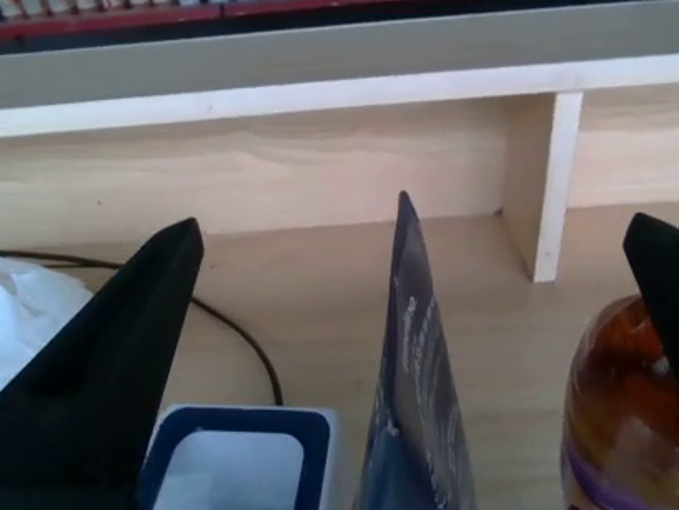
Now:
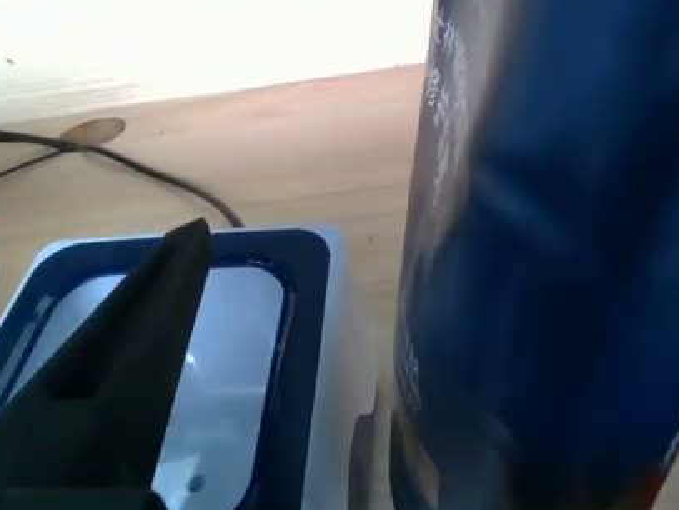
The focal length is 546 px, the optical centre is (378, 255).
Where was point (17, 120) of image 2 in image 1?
[99, 243]
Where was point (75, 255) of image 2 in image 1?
[183, 416]
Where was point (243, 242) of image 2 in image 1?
[281, 418]
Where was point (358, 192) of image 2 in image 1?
[353, 341]
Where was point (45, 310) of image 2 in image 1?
[167, 452]
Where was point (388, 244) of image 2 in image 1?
[370, 388]
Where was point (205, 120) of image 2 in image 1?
[244, 260]
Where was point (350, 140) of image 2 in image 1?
[351, 293]
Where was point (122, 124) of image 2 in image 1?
hidden
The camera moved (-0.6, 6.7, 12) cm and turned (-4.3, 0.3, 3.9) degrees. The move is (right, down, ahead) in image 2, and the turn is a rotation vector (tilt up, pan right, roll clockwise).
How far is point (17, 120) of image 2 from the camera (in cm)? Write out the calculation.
In image 1: (99, 243)
Lens distortion: small
Corrected for the turn = (99, 243) rotated by (4.3, -0.3, -3.9) degrees = (93, 221)
Parallax in y = 221 - 120 = 101 px
Pixels from centre = 221 - 255 = -34 px
Depth = (focal length * move down - pixels from centre * move ahead) / parallax = (546 * 6.7 - (-34) * 12) / 101 = (3658.2 - (-408)) / 101 = 4066.2 / 101 = 40.3 cm
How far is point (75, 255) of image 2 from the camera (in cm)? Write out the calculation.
In image 1: (183, 416)
Lens distortion: small
Corrected for the turn = (183, 416) rotated by (4.3, -0.3, -3.9) degrees = (194, 385)
Parallax in y = 385 - 255 = 130 px
Pixels from centre = 385 - 255 = 130 px
Depth = (focal length * move down - pixels from centre * move ahead) / parallax = (546 * 6.7 - 130 * 12) / 130 = (3658.2 - 1560) / 130 = 2098.2 / 130 = 16.1 cm
